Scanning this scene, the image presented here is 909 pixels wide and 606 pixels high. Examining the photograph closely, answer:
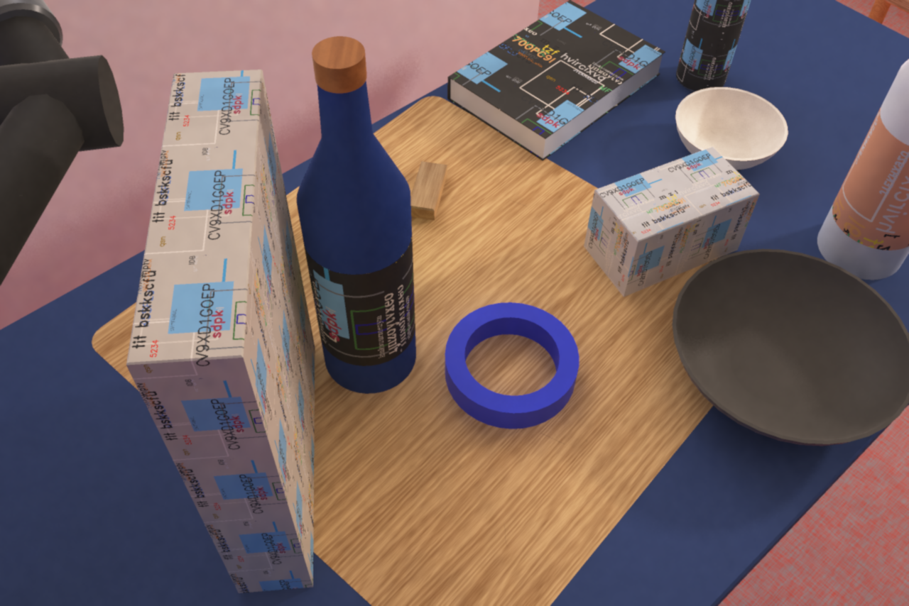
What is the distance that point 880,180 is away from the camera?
0.725 metres

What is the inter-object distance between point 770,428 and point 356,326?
1.074 feet

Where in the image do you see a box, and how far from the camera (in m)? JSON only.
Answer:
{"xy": [668, 220], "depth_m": 0.742}

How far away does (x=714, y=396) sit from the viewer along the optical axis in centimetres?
70.3

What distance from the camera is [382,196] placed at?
569 millimetres

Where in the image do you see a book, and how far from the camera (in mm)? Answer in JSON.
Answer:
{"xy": [554, 78], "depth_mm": 923}

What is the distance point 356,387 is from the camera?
0.715 m

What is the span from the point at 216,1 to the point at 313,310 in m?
0.488

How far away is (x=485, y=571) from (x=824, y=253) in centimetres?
43.4

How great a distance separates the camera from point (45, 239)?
109.9cm

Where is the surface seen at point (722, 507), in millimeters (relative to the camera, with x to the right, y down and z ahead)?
(199, 151, 665)

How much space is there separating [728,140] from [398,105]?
633 millimetres

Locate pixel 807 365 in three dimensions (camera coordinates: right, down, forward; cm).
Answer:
(29.1, 5.1, 73.9)

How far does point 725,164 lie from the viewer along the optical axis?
0.784m

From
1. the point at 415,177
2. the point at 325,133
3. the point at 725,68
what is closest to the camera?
the point at 325,133

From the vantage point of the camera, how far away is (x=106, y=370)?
0.732m

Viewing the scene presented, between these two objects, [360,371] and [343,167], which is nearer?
[343,167]

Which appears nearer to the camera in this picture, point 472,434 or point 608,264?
point 472,434

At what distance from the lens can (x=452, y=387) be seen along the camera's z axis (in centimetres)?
70.9
